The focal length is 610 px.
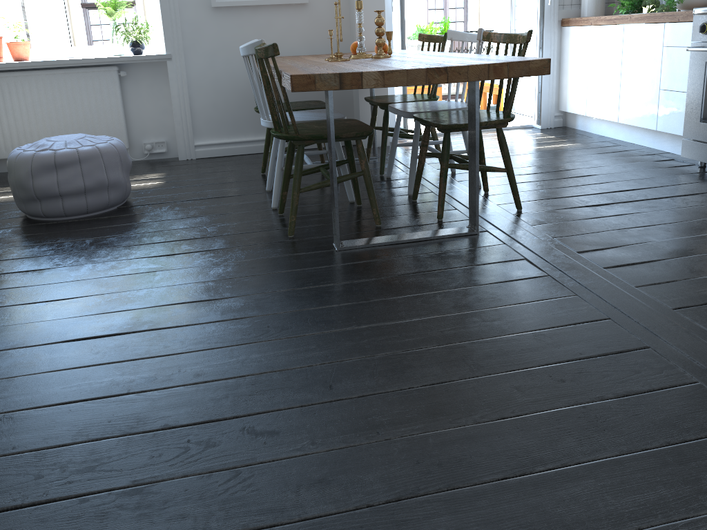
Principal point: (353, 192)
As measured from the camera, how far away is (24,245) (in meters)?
2.73

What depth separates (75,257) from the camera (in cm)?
254

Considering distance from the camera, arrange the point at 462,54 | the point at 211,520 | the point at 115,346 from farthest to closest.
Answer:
the point at 462,54 → the point at 115,346 → the point at 211,520

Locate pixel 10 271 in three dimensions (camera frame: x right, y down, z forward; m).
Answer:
(-1.36, 0.31, 2.42)

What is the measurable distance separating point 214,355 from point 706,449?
120 cm

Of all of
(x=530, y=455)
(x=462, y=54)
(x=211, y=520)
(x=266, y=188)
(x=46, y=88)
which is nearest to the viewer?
(x=211, y=520)

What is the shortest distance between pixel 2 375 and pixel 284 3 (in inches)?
131

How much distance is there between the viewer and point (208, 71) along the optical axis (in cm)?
441

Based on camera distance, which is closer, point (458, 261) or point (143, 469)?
point (143, 469)

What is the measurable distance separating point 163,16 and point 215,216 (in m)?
1.92

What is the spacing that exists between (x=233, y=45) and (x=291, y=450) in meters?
3.58

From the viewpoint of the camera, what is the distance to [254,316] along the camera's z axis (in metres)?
1.92

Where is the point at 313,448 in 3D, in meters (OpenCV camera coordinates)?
(-0.08, 0.54, 1.29)

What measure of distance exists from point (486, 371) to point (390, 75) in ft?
3.74

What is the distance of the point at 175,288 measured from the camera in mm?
2164

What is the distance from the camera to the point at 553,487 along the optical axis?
115 centimetres

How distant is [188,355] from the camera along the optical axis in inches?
66.9

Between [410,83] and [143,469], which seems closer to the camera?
[143,469]

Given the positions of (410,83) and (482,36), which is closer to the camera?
(410,83)

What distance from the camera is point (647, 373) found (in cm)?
150

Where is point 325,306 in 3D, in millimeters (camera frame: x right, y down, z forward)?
(-91, 368, 1970)

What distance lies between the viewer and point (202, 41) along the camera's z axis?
4352mm

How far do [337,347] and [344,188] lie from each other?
1.81 meters
